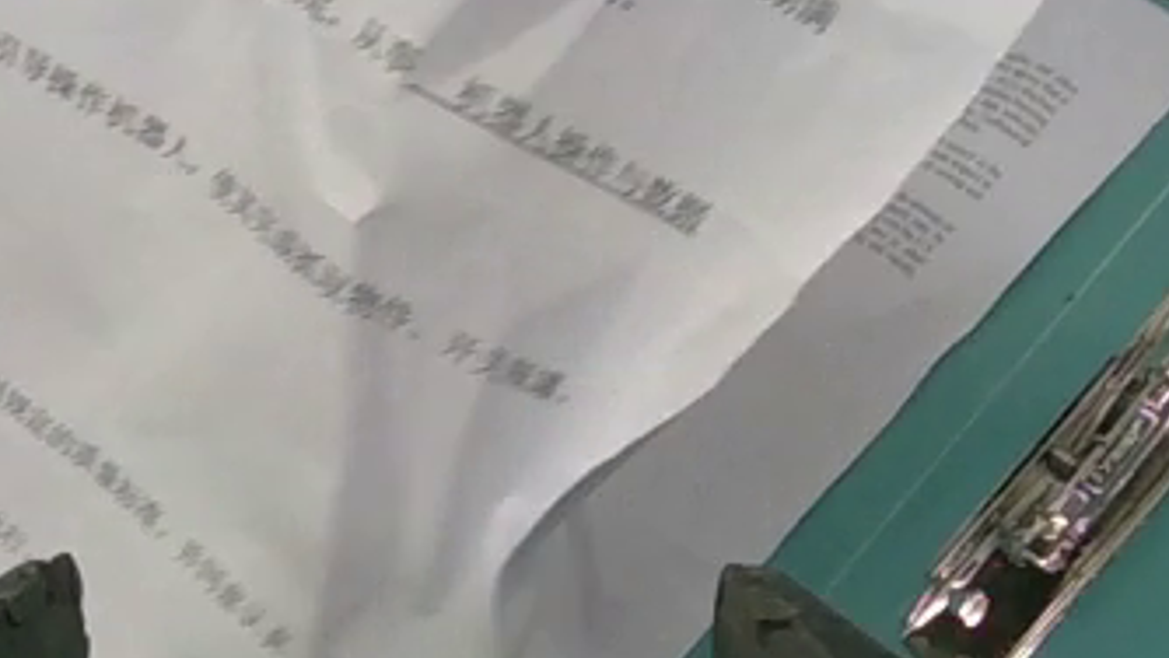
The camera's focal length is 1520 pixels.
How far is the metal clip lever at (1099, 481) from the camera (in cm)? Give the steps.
True size ≈ 3.1 cm
Edge pixels: (1048, 438), (1142, 517)
Size in pixels = √((1142 − 1048)² + (517 − 438)²) = 123 px
Depth = focal length × true size ÷ size in pixels = 1520 × 3.1 ÷ 123 = 38.3 cm
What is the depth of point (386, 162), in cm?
16.2
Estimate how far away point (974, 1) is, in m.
0.145
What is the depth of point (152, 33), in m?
0.173
